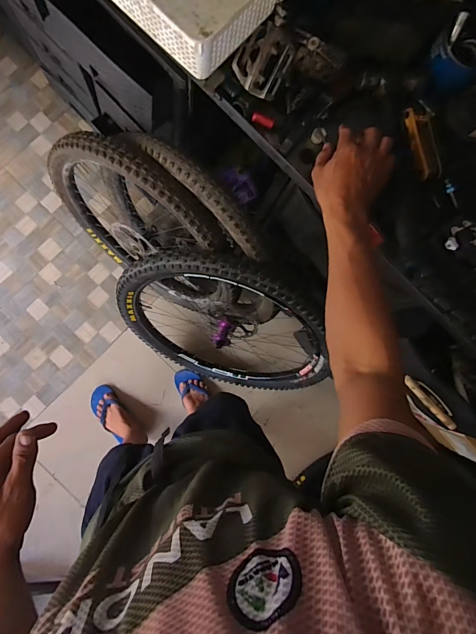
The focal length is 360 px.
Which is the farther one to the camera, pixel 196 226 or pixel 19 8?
pixel 19 8

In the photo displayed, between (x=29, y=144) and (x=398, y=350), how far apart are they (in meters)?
1.468

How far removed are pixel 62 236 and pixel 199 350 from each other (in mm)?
693

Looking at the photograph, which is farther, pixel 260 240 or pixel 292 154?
pixel 260 240

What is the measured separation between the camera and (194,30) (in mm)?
520

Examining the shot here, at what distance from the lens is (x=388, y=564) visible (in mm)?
210

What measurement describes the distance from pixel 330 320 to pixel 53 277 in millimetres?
1213

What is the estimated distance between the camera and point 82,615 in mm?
259

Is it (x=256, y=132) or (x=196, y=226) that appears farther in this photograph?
(x=196, y=226)

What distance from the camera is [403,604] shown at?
0.627 ft

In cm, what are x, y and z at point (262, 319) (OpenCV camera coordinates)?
(6.9, 0.5, 109.9)

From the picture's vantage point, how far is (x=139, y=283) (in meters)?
0.989

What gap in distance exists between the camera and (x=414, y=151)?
645mm

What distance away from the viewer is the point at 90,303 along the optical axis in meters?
1.367

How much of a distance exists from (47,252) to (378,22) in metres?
1.254

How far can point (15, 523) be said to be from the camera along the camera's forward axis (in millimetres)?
369

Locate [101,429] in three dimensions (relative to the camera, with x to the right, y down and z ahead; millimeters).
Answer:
(-527, 432, 1379)

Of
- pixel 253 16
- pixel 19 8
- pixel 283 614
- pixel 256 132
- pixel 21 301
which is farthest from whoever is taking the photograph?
pixel 21 301

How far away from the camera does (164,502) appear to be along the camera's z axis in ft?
1.305

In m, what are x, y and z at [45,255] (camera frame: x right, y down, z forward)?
(-0.747, -0.242, 1.358)

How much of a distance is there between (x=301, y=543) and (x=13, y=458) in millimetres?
315

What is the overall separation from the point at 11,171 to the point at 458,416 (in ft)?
5.353

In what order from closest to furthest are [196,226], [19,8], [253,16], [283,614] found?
[283,614]
[253,16]
[196,226]
[19,8]
